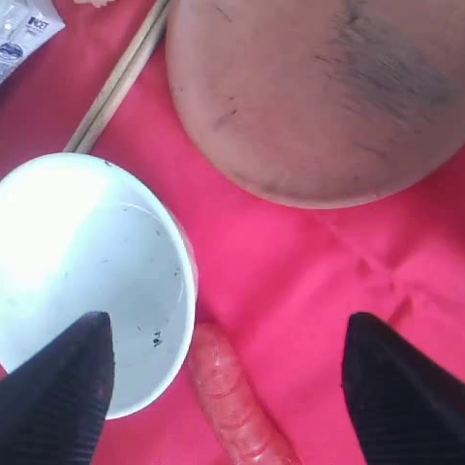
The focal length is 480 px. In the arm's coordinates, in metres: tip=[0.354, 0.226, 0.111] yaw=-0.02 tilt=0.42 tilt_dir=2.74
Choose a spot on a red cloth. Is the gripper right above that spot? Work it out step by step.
Red cloth: at (417, 259)
Going straight down, the gripper lands at: (323, 237)
Offset right in the image ~ 0.042 m
Offset up in the image ~ -0.005 m
Image right, in the arm's axes = (cos(yaw), sin(yaw)) = (cos(-0.02), sin(-0.02)) = (1.000, -0.020)
Image up, in the arm's axes = (-sin(yaw), cos(yaw)) = (0.020, 1.000)
Move = offset right * image right + offset up * image up = 0.042 * (1.000, -0.020) + (-0.005) * (0.020, 1.000) = (0.042, -0.006) m
Target = tip + move = (0.354, 0.226) + (0.042, -0.006) = (0.396, 0.220) m
Distance to move = sqrt(0.042**2 + (-0.006)**2) = 0.042 m
Lined up (within 0.02 m)? 0.042 >= 0.02, so no
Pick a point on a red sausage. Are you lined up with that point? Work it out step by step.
Red sausage: at (242, 426)
Going straight down, the gripper lands at: (323, 237)
Offset right in the image ~ -0.028 m
Offset up in the image ~ -0.092 m
Image right, in the arm's axes = (cos(yaw), sin(yaw)) = (cos(-0.02), sin(-0.02)) = (1.000, -0.020)
Image up, in the arm's axes = (-sin(yaw), cos(yaw)) = (0.020, 1.000)
Move = offset right * image right + offset up * image up = -0.028 * (1.000, -0.020) + (-0.092) * (0.020, 1.000) = (-0.030, -0.091) m
Target = tip + move = (0.354, 0.226) + (-0.030, -0.091) = (0.324, 0.135) m
Distance to move = sqrt((-0.030)**2 + (-0.091)**2) = 0.096 m
Lined up (within 0.02 m)? 0.096 >= 0.02, so no
